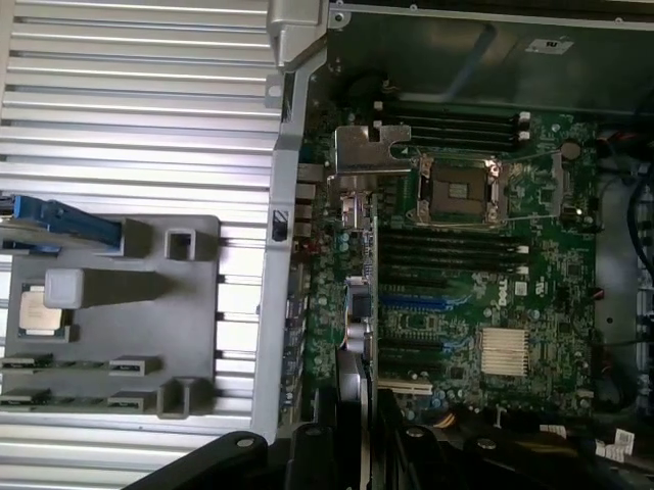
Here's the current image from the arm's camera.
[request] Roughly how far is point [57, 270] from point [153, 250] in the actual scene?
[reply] Estimated: 0.144 metres.
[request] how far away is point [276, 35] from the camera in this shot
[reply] Depth: 0.284 metres.
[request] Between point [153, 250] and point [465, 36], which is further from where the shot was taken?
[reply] Point [153, 250], by depth.
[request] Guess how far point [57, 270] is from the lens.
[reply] It's roughly 0.285 metres from the lens.
